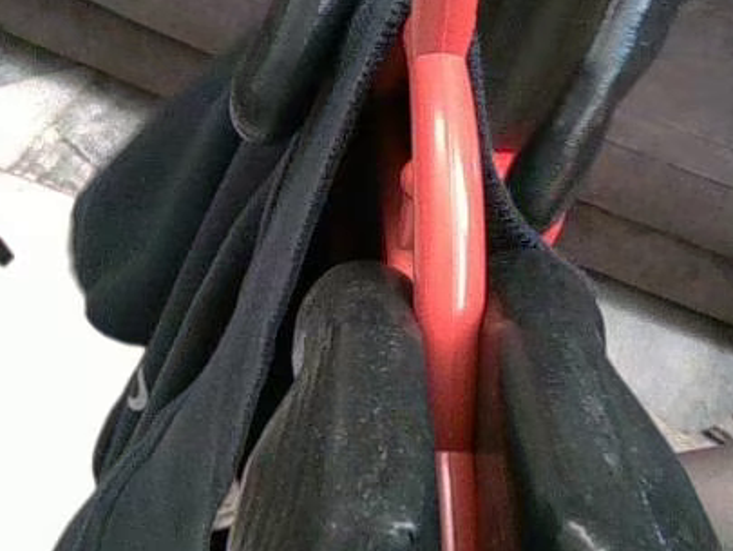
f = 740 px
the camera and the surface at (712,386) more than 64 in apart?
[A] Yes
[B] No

B

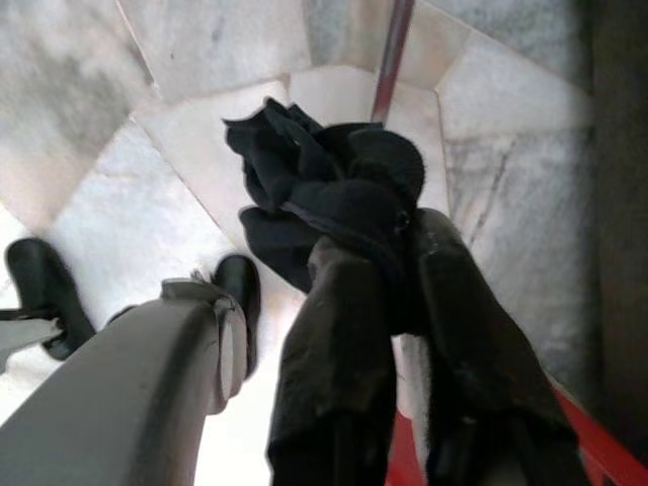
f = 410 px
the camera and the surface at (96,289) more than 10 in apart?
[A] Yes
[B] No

A

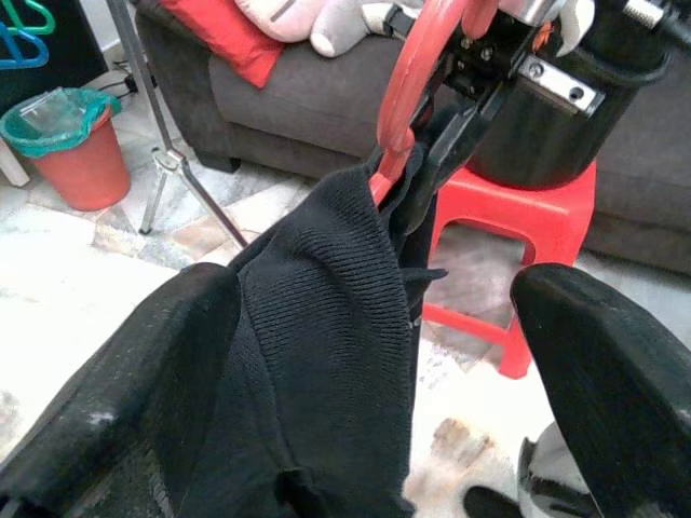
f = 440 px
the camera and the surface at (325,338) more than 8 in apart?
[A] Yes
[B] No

B

